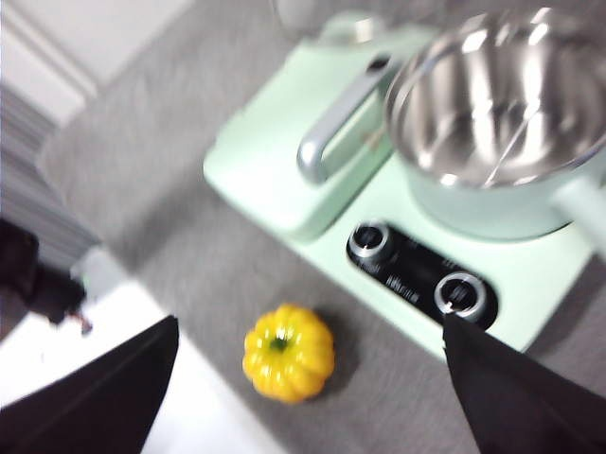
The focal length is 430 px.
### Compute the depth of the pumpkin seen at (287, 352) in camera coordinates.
35.9cm.

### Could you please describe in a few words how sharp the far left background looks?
Blurry and out of focus

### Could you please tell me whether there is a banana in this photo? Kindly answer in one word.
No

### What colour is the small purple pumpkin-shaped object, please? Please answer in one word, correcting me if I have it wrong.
Yellow

